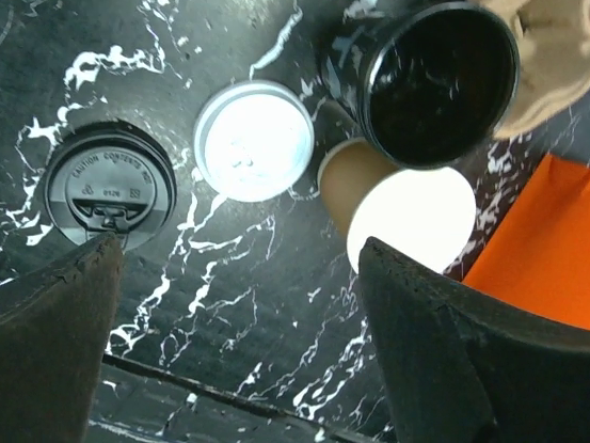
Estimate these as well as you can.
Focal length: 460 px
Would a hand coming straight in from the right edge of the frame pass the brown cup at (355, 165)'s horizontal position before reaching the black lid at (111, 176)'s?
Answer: Yes.
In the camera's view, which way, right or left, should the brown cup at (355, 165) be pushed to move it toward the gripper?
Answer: Left.
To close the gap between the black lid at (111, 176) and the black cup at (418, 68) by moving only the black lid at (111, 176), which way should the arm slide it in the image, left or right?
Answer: Right.
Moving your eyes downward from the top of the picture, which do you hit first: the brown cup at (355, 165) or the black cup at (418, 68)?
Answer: The black cup.
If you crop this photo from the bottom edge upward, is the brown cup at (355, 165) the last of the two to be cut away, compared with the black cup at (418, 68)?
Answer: No.
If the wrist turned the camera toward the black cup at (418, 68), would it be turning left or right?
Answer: Right.
